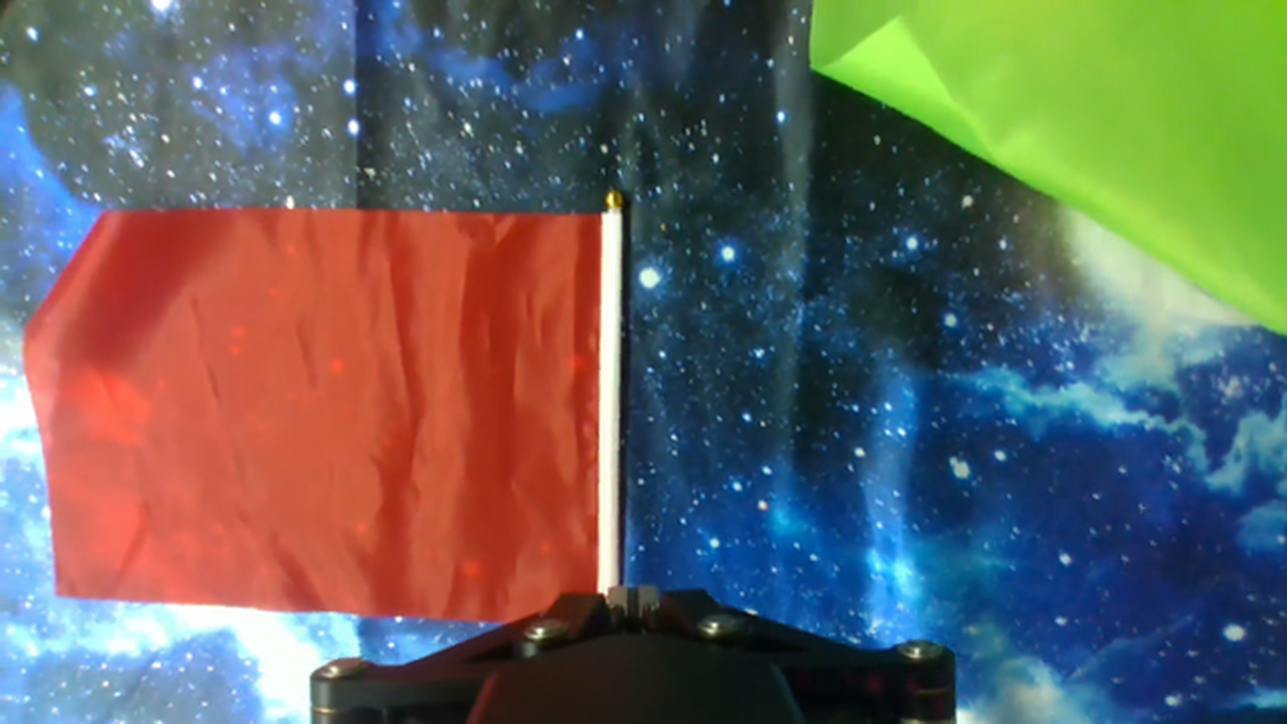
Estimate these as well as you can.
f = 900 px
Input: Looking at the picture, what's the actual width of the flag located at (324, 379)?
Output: Approximately 19.8 cm.
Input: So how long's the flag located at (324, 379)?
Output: I'd say 29.6 cm.
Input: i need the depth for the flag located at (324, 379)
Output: Somewhere near 44.4 cm.
